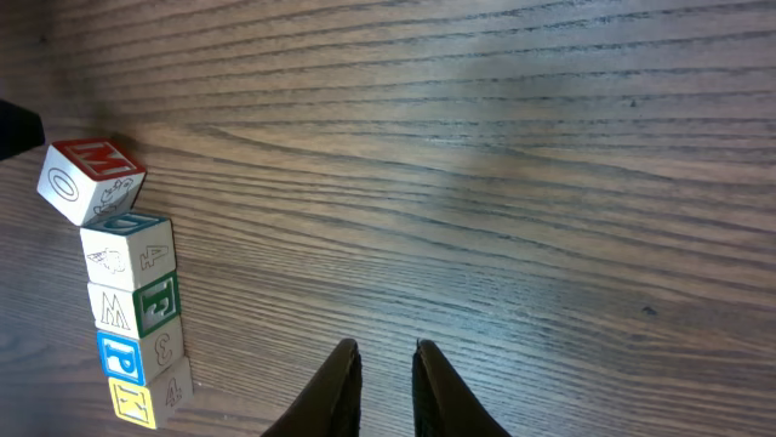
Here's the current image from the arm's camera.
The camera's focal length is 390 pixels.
> From the jaws, how far left or right is the whitish block at pixel (90, 181), in cm?
14.0 centimeters to the left
> How far forward is the whitish block at pixel (90, 181), measured from the fingertips along where the gripper points, in cm?
approximately 10.2 centimeters
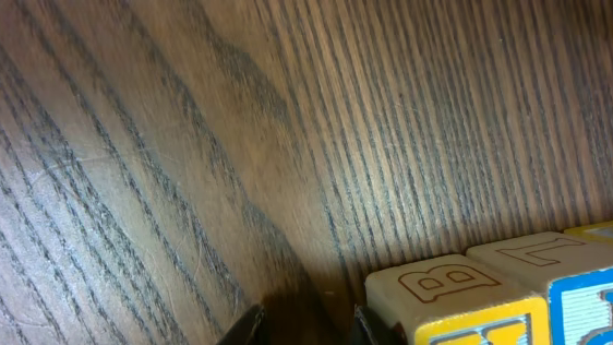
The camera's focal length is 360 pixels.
> From the jaws, how far left or right is the yellow-framed lettered block at pixel (469, 317), in cm?
3.3 centimeters to the right
